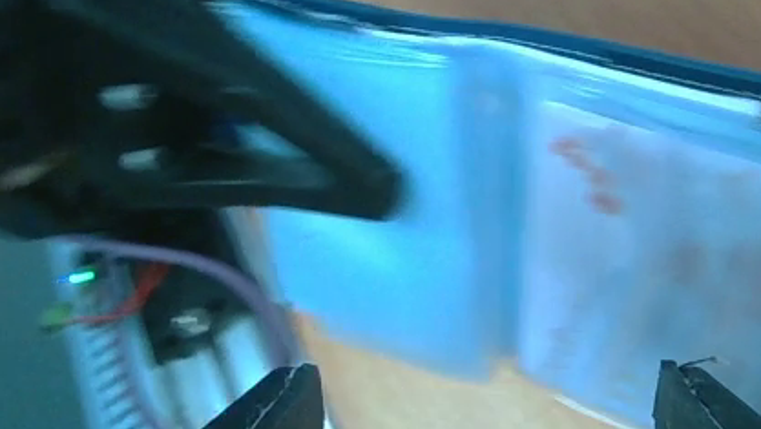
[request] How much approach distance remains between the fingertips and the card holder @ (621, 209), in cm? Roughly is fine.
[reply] 5 cm
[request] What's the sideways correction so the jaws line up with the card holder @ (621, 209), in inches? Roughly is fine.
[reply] right by 1 in
